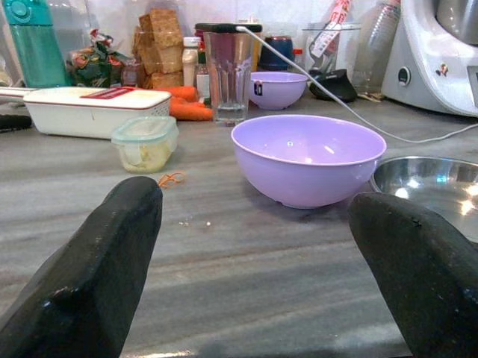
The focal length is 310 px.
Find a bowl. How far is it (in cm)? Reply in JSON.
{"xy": [316, 171], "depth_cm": 22.6}
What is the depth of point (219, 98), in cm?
49.7
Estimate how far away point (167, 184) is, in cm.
32.3
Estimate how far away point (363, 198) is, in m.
0.098
